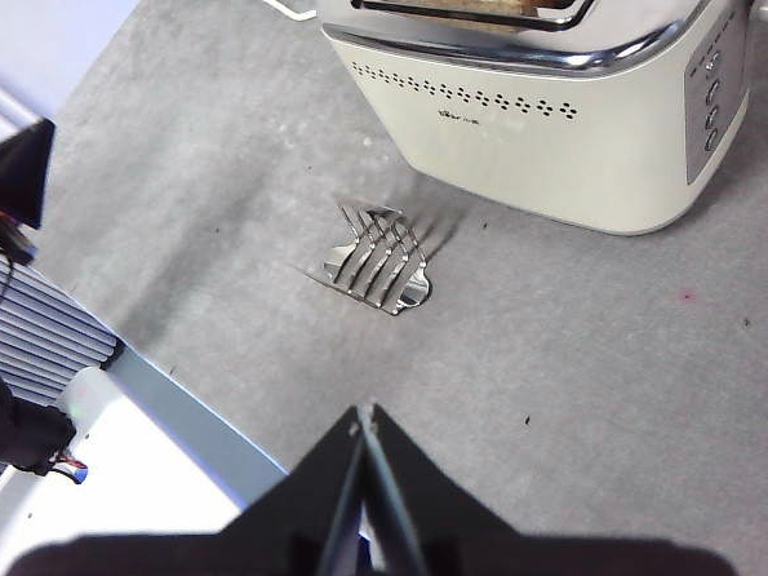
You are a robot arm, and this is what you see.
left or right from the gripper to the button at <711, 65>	right
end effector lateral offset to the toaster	right 4 inches
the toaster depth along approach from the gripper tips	9 inches
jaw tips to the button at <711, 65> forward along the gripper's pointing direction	9 inches
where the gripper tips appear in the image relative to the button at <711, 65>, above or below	below
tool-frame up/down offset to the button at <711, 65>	up 3 inches
